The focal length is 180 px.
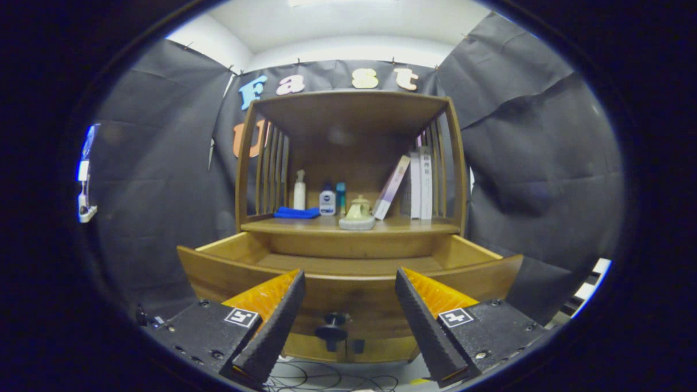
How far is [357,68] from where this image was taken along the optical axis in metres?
1.119

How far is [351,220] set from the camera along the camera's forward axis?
39.0 cm

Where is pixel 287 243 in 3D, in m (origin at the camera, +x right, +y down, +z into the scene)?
(-0.163, 0.145, 0.459)

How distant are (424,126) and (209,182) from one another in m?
1.258

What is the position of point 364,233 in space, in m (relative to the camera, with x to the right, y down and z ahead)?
(0.032, 0.088, 0.368)

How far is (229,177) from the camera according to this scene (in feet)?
3.316

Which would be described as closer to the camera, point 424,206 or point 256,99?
point 256,99

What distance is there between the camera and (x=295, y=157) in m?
0.723

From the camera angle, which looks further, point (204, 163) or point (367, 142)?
point (204, 163)

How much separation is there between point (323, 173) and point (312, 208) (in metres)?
0.163

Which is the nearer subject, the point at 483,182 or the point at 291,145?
the point at 291,145

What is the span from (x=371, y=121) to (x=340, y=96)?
180 mm

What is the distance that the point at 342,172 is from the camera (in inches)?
28.14

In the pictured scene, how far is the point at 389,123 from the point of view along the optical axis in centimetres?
57.0

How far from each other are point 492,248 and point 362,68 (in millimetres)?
1652

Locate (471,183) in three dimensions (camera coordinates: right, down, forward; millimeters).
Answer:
(744, -87, 934)

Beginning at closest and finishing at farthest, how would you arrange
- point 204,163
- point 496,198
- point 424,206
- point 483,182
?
point 424,206
point 496,198
point 483,182
point 204,163

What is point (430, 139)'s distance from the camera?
0.525 metres

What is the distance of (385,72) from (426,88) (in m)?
0.350

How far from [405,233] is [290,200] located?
50.5 cm

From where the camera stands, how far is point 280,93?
109.3cm

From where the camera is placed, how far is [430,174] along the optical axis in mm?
529

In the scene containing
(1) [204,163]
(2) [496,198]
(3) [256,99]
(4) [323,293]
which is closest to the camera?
(4) [323,293]
